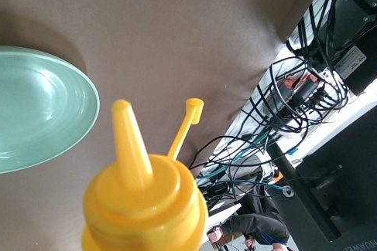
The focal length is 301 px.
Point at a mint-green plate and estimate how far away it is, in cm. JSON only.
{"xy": [3, 110], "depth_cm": 32.3}
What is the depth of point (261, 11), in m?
0.391
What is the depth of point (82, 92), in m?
0.344
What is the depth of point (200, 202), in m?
0.107
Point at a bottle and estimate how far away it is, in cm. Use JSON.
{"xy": [142, 246], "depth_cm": 8.9}
